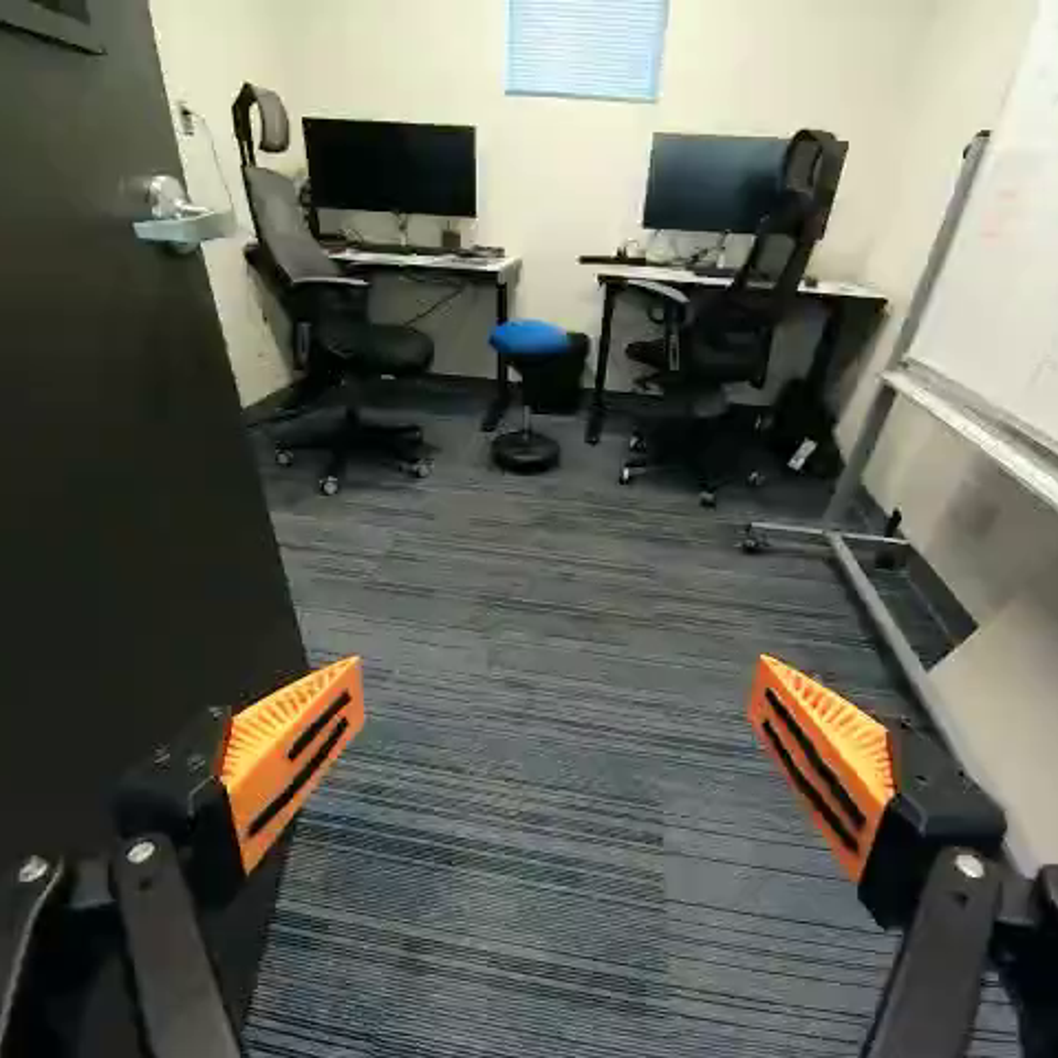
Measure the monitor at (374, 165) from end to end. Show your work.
True size ≈ 80.0 cm
Opposite edges: (309, 162), (474, 172)
Size in pixels = √((474 - 309)² + (172 - 162)²) = 165 px
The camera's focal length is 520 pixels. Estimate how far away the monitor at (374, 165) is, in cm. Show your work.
Depth = focal length · true size / size in pixels = 520 · 80.0 / 165 = 252.1 cm
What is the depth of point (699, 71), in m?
2.33
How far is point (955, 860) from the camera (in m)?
0.10
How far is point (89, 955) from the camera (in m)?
0.10
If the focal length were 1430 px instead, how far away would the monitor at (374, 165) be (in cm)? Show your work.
Depth = focal length · true size / size in pixels = 1430 · 80.0 / 165 = 693.3 cm
